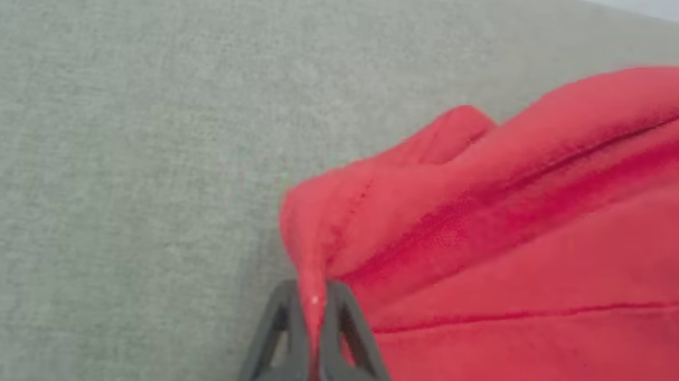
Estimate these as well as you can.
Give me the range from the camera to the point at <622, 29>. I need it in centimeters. Roughly 33.8 cm
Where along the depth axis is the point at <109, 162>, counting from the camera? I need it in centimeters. Roughly 16.0 cm
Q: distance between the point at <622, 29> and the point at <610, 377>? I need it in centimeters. Roughly 25.9 cm
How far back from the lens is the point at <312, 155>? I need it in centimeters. Roughly 18.5 cm
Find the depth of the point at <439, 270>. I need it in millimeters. Roughly 148 mm
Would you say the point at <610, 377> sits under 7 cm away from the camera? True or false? False
